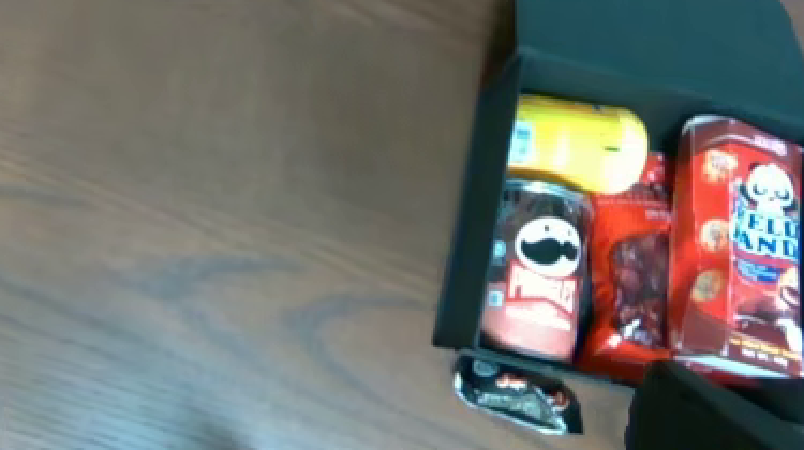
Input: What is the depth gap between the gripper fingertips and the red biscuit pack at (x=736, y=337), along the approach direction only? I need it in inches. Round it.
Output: approximately 9 inches
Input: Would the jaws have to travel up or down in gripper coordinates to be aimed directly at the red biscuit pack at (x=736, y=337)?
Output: down
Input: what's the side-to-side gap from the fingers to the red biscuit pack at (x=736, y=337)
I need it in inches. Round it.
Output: right by 9 inches
